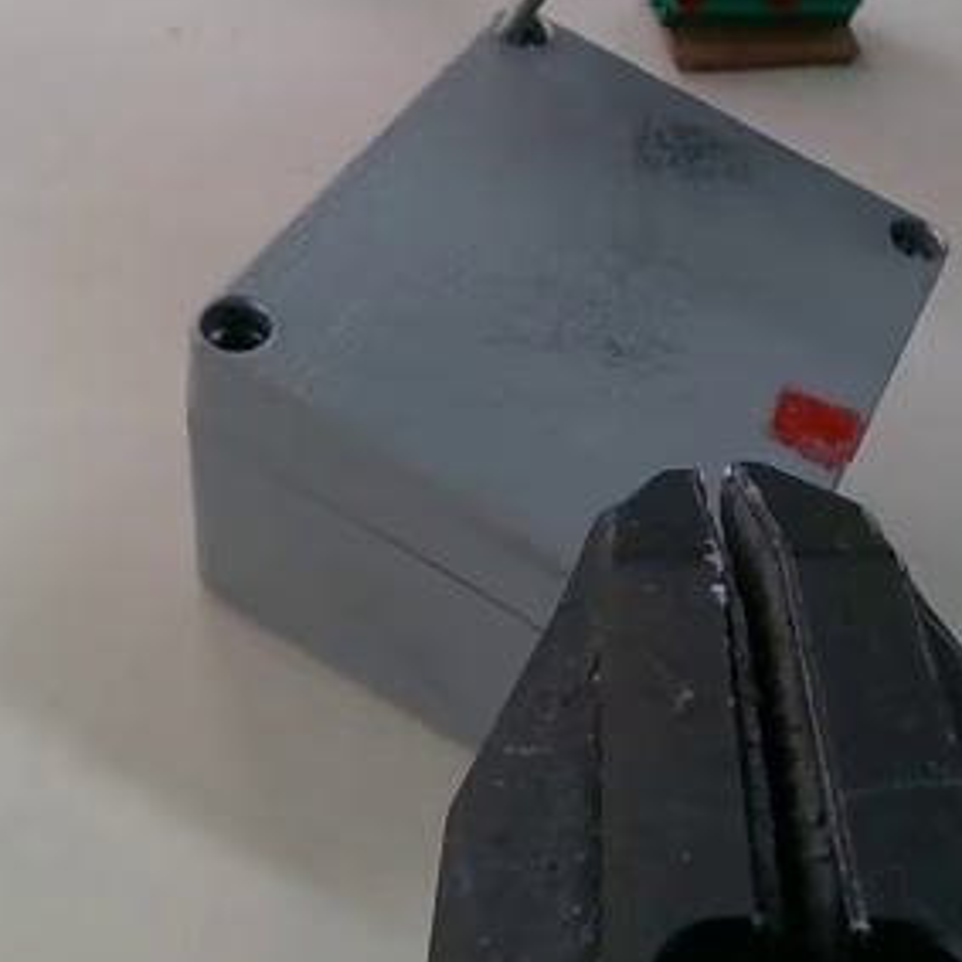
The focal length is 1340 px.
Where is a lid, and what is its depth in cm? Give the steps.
Location: (586, 256)
Endpoints: (328, 188), (830, 481)
Span in the image = sqrt((830 - 328)^2 + (481 - 188)^2) = 581 px
Actual span: about 6.8 cm
Distance = focal length * actual span / span in the image = 1340 * 6.8 / 581 = 15.7 cm
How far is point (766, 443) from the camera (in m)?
0.15
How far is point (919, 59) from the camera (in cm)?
28.7
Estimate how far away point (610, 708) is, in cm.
6.6
